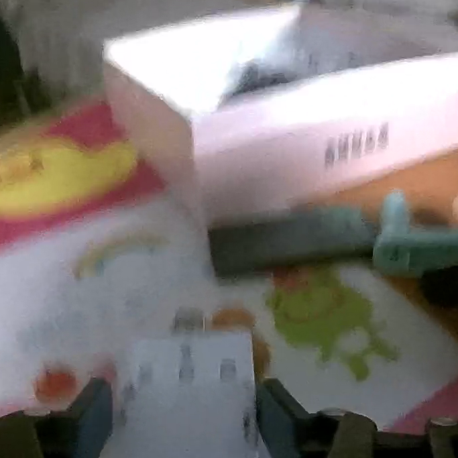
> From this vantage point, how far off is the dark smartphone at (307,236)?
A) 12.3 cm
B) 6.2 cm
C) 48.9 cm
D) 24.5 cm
D
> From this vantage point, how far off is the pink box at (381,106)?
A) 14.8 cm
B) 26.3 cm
B
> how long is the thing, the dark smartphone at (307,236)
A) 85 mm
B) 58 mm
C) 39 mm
A
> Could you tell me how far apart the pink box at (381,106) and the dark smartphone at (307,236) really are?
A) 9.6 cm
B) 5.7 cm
A
